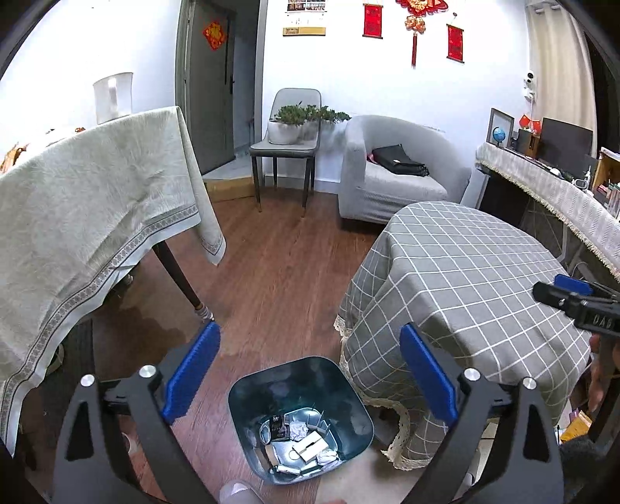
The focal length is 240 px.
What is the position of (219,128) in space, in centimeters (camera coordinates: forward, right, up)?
(228.7, -100.6, 145.8)

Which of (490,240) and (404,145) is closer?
(490,240)

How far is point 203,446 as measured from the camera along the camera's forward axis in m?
0.455

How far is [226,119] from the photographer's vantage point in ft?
7.685

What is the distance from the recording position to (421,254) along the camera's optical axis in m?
0.321

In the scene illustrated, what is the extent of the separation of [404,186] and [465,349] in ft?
3.527

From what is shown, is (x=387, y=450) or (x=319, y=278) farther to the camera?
(x=319, y=278)

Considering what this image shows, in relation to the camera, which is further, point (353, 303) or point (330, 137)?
point (330, 137)

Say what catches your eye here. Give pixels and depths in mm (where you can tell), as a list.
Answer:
- grey armchair [403, 187]: 1115 mm
- grey checked cloth [464, 279]: 279 mm
- beige cloth [97, 202]
- teal trash bin [300, 419]: 546 mm
- chair [287, 144]: 1375 mm
- cloth-covered sideboard [550, 190]

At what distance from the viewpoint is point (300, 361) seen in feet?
1.423

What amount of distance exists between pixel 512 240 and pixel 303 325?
71.6 centimetres

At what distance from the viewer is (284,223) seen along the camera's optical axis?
1.420 metres

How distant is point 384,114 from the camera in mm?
1430

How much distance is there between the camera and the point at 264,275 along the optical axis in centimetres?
104.5

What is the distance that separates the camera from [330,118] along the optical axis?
135.8 cm

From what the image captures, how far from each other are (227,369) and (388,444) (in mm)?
529

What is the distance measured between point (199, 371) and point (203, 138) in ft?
8.569

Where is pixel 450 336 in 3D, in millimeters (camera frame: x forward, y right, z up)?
(216, 155, -86)
